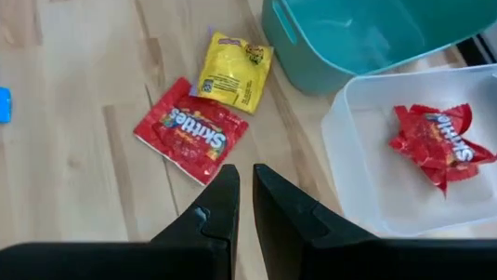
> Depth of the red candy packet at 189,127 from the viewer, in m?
0.281
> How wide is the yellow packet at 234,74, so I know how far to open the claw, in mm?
63
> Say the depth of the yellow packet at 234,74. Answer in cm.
29.0
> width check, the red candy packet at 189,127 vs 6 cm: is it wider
Yes.
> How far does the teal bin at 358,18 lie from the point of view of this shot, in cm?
34.5
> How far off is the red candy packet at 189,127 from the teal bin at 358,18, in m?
0.234
